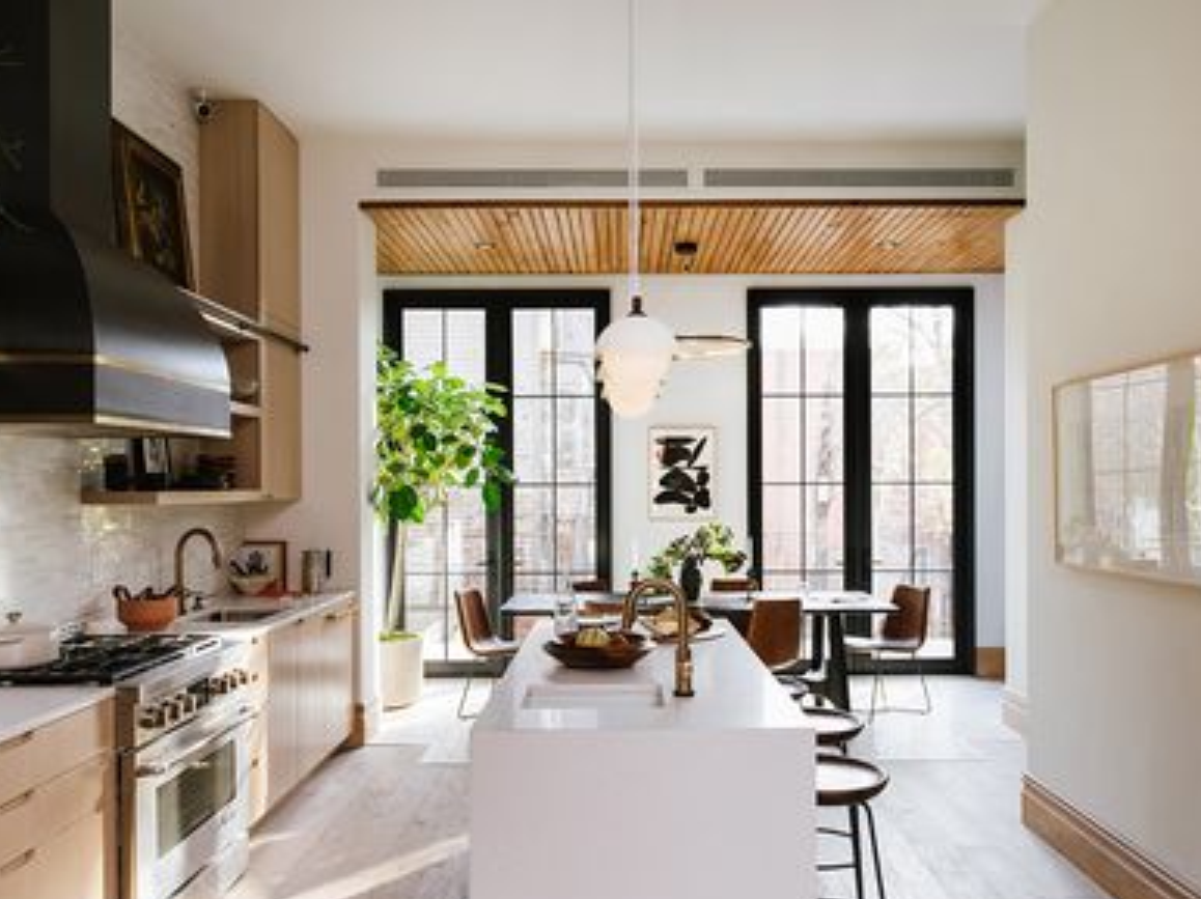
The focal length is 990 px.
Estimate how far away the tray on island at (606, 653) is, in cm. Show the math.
Opposite edges: (545, 650), (651, 647)
Real size ≈ 32.3 cm
Size in the image = √((651 − 545)² + (650 − 647)²) = 106 px
Depth = focal length × real size ÷ size in the image = 990 × 32.3 ÷ 106 = 301.7 cm
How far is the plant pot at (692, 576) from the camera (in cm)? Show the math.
Opposite edges: (691, 554), (691, 604)
Real size ≈ 23.4 cm
Size in the image = 604 − 554 = 50 px
Depth = focal length × real size ÷ size in the image = 990 × 23.4 ÷ 50 = 463.3 cm
